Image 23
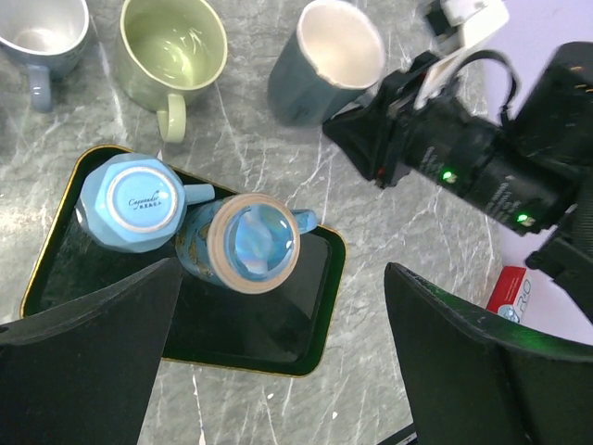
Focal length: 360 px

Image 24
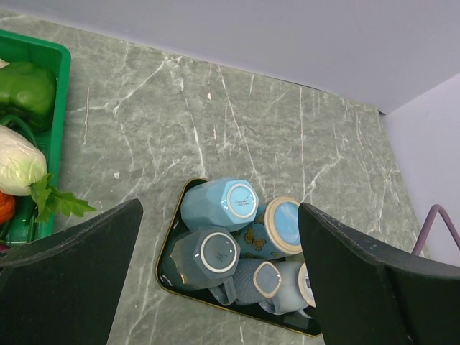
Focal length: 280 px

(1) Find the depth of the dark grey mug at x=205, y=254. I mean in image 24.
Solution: Approximately 12.8 inches
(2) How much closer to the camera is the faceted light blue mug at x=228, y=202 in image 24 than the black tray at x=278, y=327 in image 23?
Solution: 2.9 inches
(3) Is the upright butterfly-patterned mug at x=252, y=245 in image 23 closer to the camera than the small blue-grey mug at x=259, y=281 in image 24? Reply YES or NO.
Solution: YES
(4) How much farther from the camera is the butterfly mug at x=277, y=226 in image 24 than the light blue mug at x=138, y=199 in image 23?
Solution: 5.2 inches
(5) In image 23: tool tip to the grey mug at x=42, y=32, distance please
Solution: Approximately 13.3 inches
